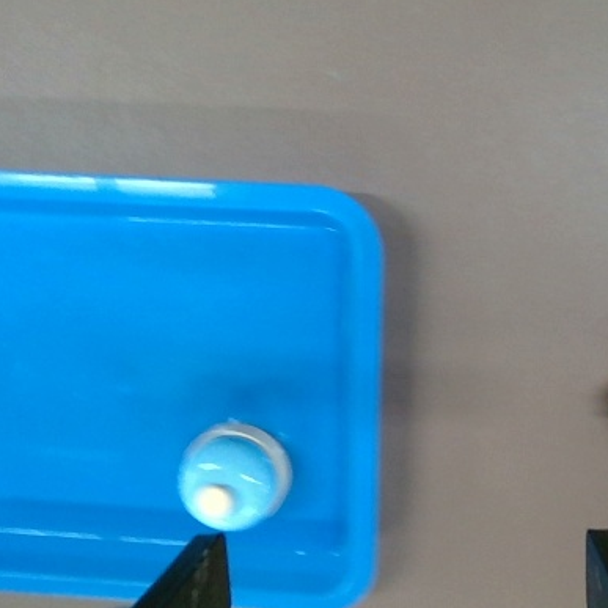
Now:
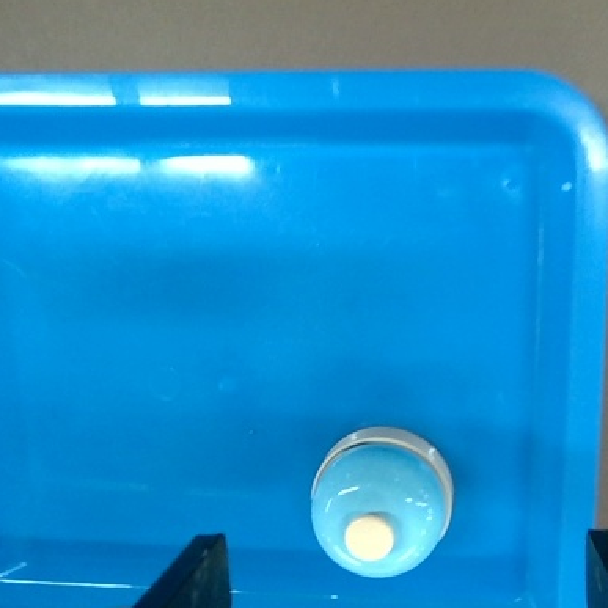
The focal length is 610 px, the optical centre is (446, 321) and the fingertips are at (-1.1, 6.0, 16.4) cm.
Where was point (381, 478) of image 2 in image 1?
[226, 460]
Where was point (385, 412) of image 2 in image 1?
[238, 411]
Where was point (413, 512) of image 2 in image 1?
[247, 485]
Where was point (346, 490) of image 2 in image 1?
[202, 468]
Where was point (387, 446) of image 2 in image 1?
[235, 438]
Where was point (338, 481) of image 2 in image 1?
[197, 460]
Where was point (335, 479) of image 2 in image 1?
[196, 459]
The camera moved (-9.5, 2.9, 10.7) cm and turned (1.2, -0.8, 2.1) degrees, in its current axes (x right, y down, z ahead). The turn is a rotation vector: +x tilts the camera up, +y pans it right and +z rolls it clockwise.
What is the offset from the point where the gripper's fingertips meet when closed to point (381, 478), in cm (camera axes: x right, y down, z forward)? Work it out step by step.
In image 1: (226, 460)
Lens distortion: small
Corrected for the turn = (226, 460) rotated by (-1.2, 0.8, -2.1) degrees = (240, 481)
Shift in x = 240 − 381 = -141 px
Pixels from centre = 240 − 446 = -206 px
Depth = (focal length × move right − pixels from centre × move ahead) ÷ shift = (610 × (-9.5) − (-206) × 10.7) ÷ (-141) = (-5795 − (-2204.2)) ÷ (-141) = -3590.8 ÷ (-141) = 25.5 cm
Right of the camera = (x − centre x) × depth ÷ focal length = (381 − 446) × 25.5 ÷ 610 = -2.7 cm
Down from the camera = (y − centre y) × depth ÷ focal length = (478 − 321) × 25.5 ÷ 610 = 6.6 cm
From the fingertips = (right, down, depth) − fingertips = (-2.7, 6.6, 25.5) − (-1.1, 6.0, 16.4) = (-1.6, 0.6, 9.1) cm
Between the fingers? no
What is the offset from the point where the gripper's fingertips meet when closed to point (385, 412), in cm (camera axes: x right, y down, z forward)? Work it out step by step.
In image 1: (238, 411)
Lens distortion: small
Corrected for the turn = (238, 411) rotated by (-1.2, 0.8, -2.1) degrees = (250, 431)
Shift in x = 250 − 385 = -135 px
Pixels from centre = 250 − 446 = -196 px
Depth = (focal length × move right − pixels from centre × move ahead) ÷ shift = (610 × (-9.5) − (-196) × 10.7) ÷ (-135) = (-5795 − (-2097.2)) ÷ (-135) = -3697.8 ÷ (-135) = 27.4 cm
Right of the camera = (x − centre x) × depth ÷ focal length = (385 − 446) × 27.4 ÷ 610 = -2.7 cm
Down from the camera = (y − centre y) × depth ÷ focal length = (412 − 321) × 27.4 ÷ 610 = 4.1 cm
From the fingertips = (right, down, depth) − fingertips = (-2.7, 4.1, 27.4) − (-1.1, 6.0, 16.4) = (-1.6, -1.9, 11.0) cm
Between the fingers? no
